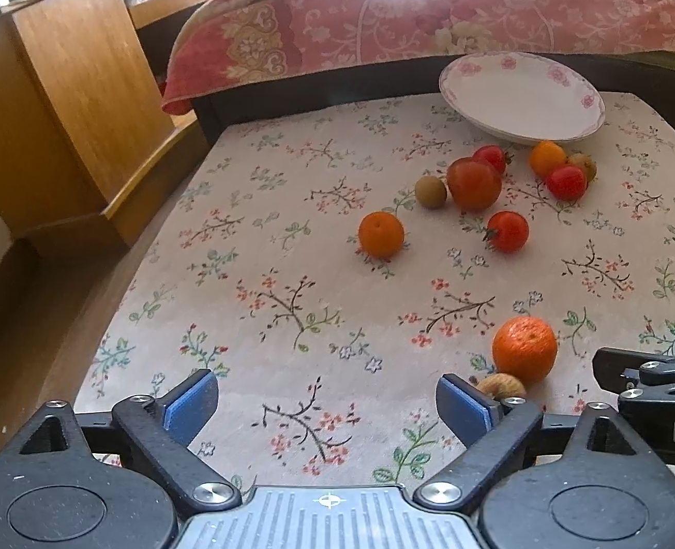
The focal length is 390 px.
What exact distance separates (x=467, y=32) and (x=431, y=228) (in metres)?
0.290

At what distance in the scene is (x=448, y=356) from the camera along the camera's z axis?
20.9 centimetres

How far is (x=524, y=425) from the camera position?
8.0cm

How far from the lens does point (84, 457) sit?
2.37 inches

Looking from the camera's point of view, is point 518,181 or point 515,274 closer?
point 515,274

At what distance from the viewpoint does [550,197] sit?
0.922 feet

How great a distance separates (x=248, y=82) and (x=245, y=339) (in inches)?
13.45

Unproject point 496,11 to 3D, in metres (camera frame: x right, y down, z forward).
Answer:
(0.194, -0.320, 0.362)

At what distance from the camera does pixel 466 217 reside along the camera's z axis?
28.3 cm

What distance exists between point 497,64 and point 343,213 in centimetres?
29.0

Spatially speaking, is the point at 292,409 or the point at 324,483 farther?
the point at 292,409

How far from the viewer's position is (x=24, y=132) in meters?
0.572

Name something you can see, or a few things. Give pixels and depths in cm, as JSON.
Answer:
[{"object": "plate", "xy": [522, 95], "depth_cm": 38.4}]

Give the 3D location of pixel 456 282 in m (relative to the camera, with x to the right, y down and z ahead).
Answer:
(0.077, 0.005, 0.244)

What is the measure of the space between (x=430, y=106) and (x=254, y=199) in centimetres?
23.7

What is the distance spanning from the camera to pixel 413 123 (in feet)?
1.313

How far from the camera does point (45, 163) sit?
2.086 feet

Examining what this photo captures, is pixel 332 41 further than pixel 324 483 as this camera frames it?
Yes
